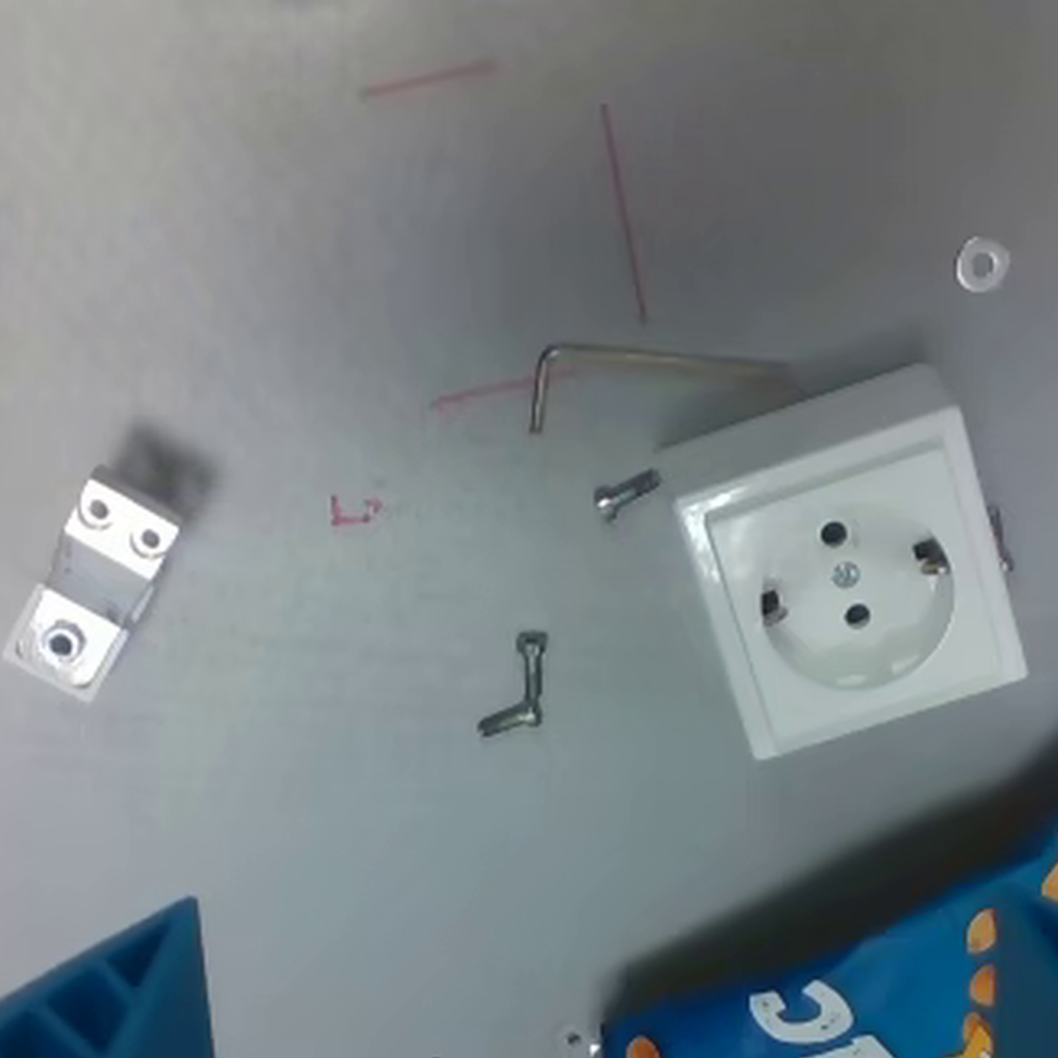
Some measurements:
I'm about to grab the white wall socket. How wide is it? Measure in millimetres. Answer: 76 mm
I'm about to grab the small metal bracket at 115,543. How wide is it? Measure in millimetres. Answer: 28 mm
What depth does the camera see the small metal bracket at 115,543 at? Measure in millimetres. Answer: 539 mm
